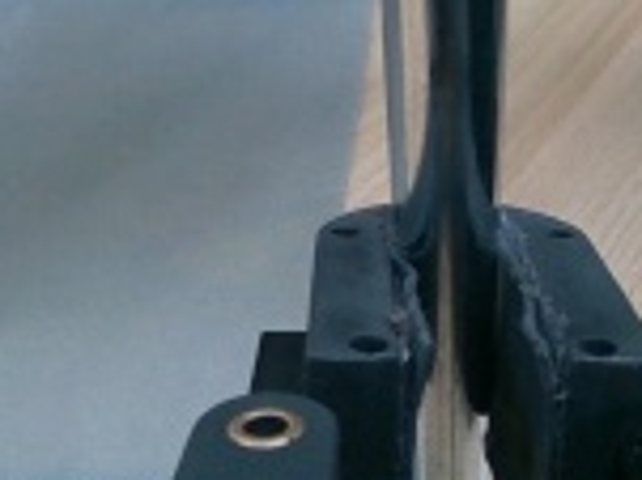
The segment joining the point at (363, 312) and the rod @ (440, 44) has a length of 2.5 cm.
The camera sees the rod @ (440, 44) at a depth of 8.1 cm.
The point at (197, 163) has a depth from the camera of 25.3 cm.
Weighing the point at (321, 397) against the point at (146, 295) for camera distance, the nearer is the point at (321, 397).
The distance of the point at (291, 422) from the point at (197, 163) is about 18.6 cm.
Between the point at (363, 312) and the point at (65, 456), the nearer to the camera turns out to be the point at (363, 312).
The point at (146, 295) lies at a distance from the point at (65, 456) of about 4.5 cm.
